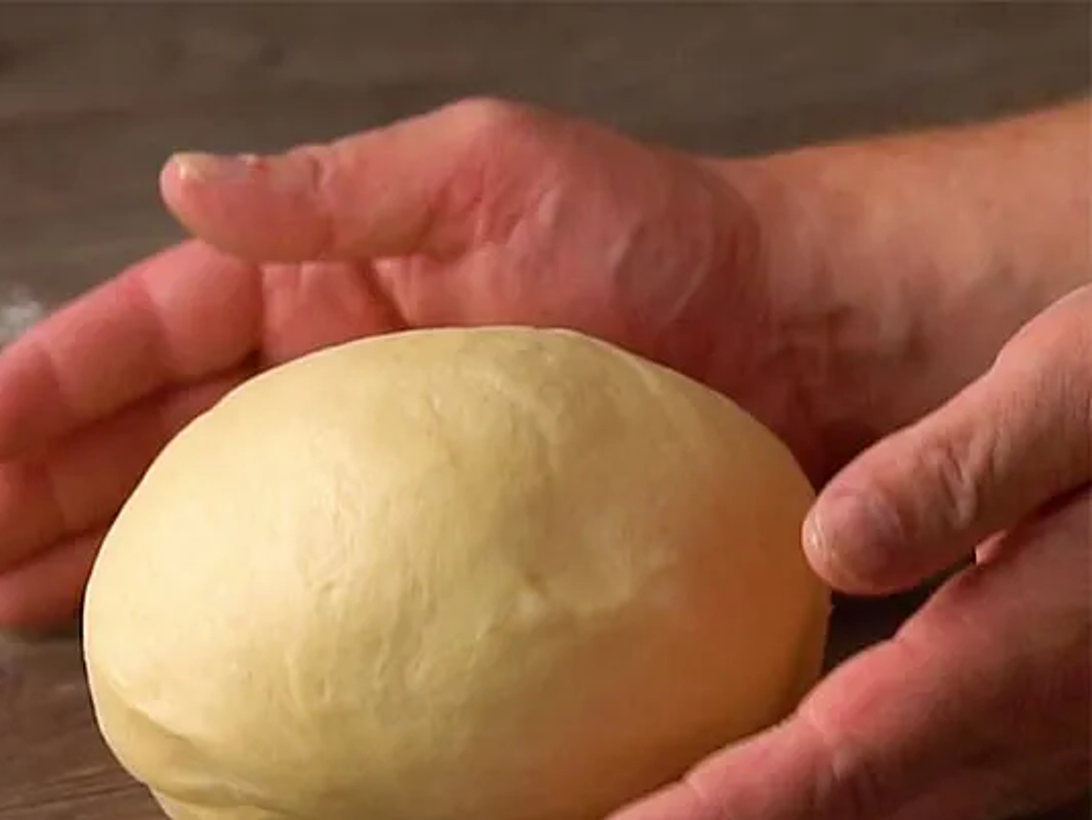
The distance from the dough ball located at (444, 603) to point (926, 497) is 10.7 centimetres.
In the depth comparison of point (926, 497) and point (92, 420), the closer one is point (926, 497).
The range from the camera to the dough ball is 64.8 centimetres.
